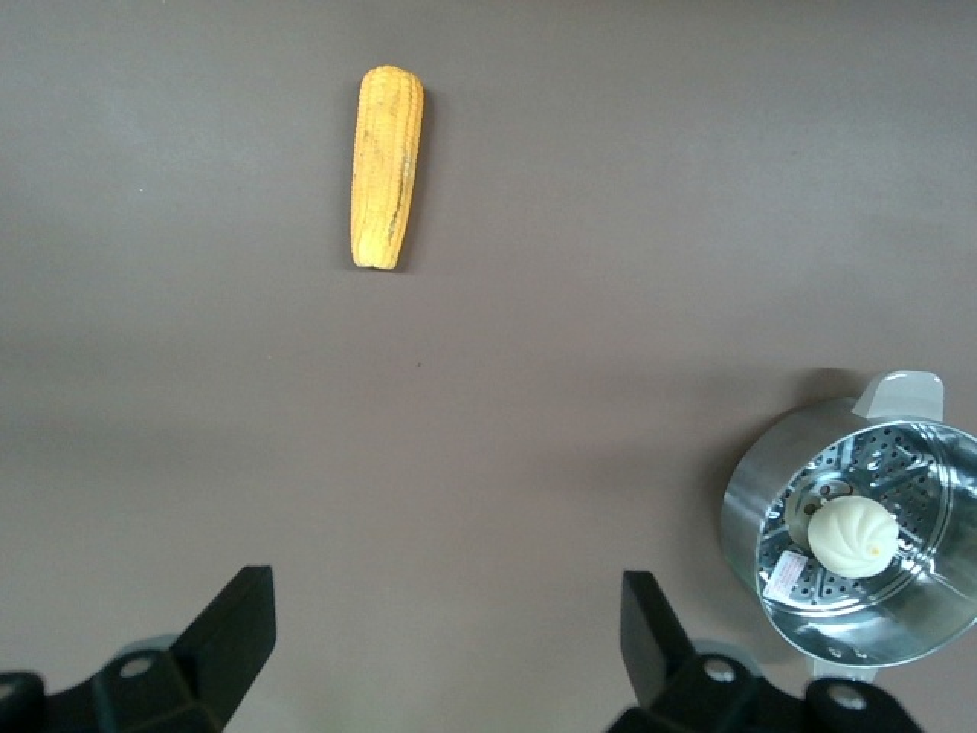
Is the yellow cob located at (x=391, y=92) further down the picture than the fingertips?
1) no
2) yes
1) no
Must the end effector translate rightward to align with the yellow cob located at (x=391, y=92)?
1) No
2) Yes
1) No
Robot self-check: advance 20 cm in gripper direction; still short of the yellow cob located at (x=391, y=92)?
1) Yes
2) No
1) Yes
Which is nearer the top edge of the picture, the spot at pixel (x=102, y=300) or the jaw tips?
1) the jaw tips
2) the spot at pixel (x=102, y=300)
2) the spot at pixel (x=102, y=300)
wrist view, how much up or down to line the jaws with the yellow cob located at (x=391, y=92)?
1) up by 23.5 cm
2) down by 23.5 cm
1) up by 23.5 cm
